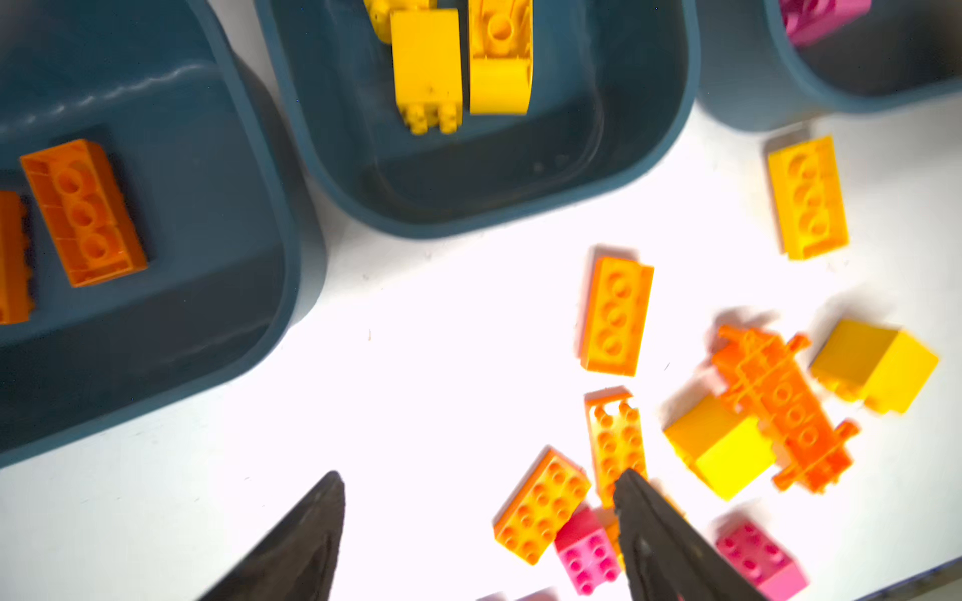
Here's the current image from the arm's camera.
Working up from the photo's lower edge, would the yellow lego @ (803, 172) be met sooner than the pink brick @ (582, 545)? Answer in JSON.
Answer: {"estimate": "no"}
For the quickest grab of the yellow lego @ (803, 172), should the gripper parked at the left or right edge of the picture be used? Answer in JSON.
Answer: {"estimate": "right"}
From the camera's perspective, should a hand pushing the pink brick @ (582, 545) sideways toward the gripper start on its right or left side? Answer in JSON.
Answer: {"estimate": "right"}
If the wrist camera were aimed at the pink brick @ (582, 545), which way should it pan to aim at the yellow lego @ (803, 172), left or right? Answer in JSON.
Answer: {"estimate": "right"}
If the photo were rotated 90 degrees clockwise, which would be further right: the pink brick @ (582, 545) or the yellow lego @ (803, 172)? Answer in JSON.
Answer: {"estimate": "the yellow lego"}
